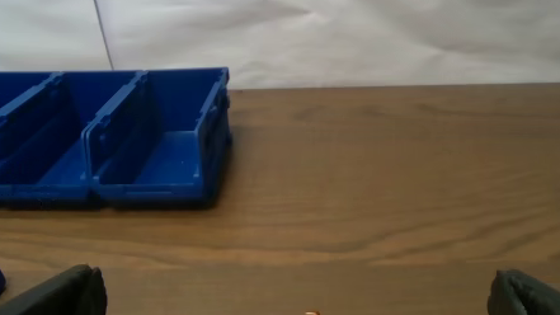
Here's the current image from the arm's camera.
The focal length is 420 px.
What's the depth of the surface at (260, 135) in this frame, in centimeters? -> Estimated at 50.0 cm.
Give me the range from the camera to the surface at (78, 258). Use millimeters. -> Close to 345 mm.
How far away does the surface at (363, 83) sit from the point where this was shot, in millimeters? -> Maybe 601 mm.
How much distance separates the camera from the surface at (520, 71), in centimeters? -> Its depth is about 57.9 cm.
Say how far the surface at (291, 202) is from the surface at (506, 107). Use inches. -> Just about 13.4 in.
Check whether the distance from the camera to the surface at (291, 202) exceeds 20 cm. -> yes
